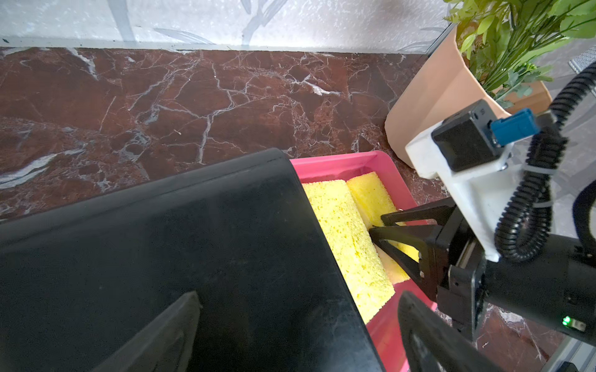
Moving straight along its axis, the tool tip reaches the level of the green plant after 274 millimetres.
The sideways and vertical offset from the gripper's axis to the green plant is 284 millimetres to the right and 134 millimetres up.
